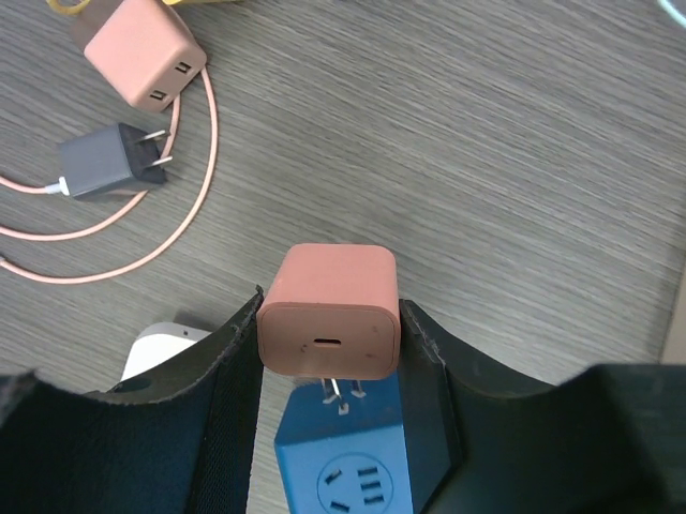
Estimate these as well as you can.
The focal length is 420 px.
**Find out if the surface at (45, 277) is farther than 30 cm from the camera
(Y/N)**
N.

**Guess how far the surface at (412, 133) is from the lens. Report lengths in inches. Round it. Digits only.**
8

